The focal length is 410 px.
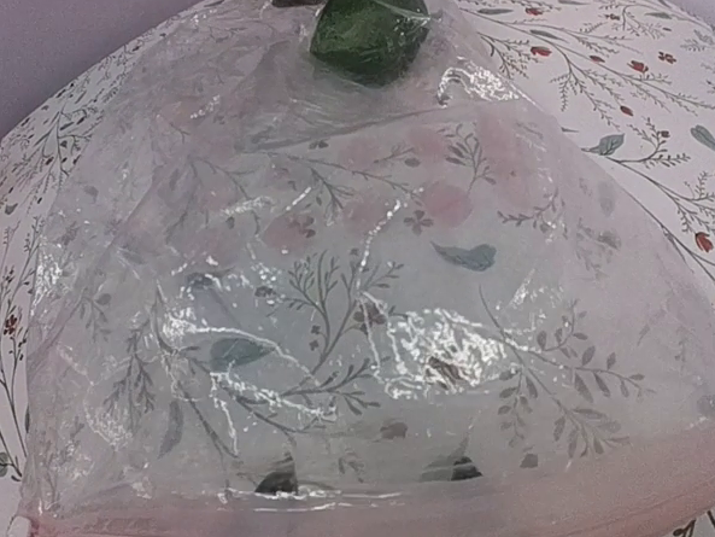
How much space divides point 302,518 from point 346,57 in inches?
8.80

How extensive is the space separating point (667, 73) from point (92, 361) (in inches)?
15.92

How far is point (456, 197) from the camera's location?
18.6 cm

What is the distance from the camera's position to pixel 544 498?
4.41 inches

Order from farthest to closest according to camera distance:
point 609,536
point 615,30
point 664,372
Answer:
point 615,30, point 664,372, point 609,536

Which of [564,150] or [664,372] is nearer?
[664,372]

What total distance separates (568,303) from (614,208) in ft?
0.193

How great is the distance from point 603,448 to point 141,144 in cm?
33.2

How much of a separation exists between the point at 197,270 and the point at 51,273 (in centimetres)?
12.7

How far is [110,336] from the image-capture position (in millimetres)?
183

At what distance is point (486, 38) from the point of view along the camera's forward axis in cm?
26.0

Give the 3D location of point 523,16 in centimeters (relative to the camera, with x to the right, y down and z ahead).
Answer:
(13.5, -20.6, 27.4)

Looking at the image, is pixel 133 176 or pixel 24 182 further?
pixel 24 182

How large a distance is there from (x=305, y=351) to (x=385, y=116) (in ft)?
0.469

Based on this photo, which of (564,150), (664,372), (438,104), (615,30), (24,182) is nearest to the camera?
(664,372)

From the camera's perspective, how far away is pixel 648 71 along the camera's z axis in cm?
21.5

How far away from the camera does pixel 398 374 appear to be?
0.148 meters

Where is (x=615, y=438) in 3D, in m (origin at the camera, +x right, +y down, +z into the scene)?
(0.090, 0.060, 0.116)

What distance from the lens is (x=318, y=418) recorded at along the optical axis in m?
0.145

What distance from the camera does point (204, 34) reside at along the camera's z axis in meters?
0.372

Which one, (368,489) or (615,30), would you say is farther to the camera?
(615,30)

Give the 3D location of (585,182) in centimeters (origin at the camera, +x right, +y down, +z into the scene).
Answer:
(11.1, -4.2, 17.6)

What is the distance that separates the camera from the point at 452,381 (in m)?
0.142
